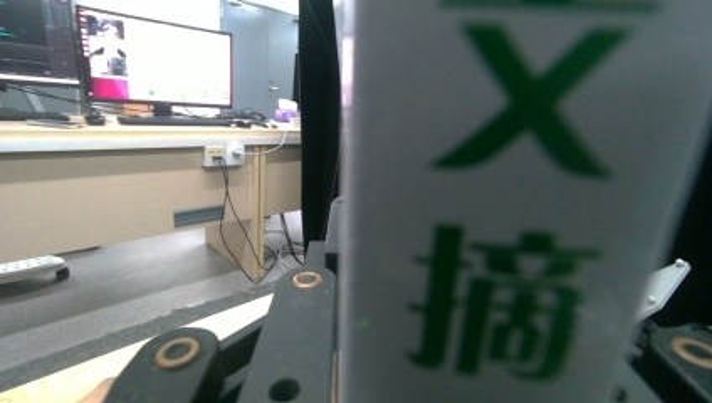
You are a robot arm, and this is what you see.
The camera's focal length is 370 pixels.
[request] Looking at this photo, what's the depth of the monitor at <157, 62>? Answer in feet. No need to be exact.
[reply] 5 ft
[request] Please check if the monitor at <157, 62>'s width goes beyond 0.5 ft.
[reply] Yes
